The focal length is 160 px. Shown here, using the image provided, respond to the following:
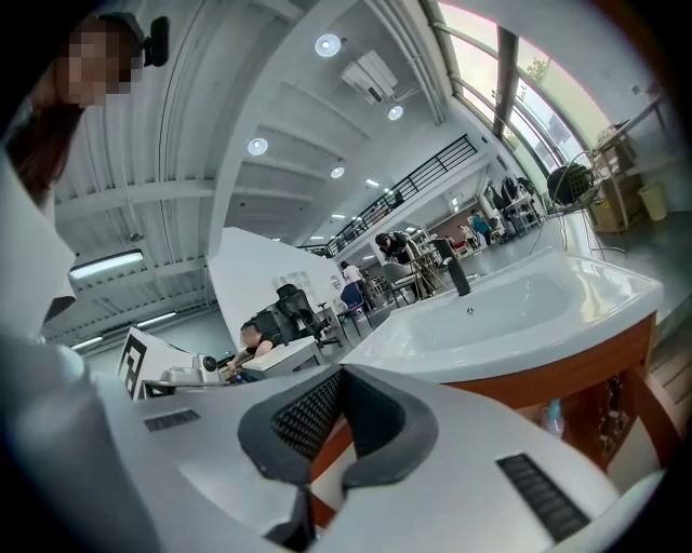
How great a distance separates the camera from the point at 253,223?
22.258 ft

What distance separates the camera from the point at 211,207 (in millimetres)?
1589

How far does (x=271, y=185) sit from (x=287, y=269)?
13.541 feet

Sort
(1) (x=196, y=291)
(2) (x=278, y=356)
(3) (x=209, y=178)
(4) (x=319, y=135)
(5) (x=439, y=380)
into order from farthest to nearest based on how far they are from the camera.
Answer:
(4) (x=319, y=135) > (1) (x=196, y=291) > (3) (x=209, y=178) > (2) (x=278, y=356) > (5) (x=439, y=380)

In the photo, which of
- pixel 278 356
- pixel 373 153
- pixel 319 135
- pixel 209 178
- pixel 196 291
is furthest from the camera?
pixel 373 153

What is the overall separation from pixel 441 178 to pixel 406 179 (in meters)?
1.347

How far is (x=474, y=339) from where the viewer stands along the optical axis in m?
0.347

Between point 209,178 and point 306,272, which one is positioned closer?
point 209,178

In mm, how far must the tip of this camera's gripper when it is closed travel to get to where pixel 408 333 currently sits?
419

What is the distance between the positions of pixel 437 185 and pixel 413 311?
5946 mm

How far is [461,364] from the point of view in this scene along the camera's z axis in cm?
17.6

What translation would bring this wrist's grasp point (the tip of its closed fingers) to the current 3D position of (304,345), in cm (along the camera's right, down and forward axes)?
(-26.3, 34.4, 92.4)

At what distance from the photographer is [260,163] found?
4477 millimetres

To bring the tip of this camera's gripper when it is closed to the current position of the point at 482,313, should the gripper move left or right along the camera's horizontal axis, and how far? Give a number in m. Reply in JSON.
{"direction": "right", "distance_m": 0.359}

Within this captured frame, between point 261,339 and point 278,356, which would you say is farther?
point 261,339

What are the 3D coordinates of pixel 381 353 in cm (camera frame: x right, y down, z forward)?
(8.8, 16.8, 38.0)

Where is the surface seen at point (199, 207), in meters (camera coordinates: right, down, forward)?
(-1.978, -1.051, 1.666)

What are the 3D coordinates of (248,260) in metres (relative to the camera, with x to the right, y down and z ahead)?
(-2.272, -0.570, 3.492)

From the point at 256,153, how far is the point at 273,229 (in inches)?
190.32

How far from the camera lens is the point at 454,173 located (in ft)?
13.261

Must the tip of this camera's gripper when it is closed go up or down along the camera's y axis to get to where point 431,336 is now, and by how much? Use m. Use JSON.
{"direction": "down", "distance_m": 0.096}

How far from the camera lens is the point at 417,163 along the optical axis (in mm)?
4908

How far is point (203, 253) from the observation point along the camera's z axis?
2.541m

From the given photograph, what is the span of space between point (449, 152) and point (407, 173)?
5.595 feet

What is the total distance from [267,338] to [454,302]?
1632 mm

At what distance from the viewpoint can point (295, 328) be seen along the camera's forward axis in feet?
7.267

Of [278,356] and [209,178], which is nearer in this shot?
[278,356]
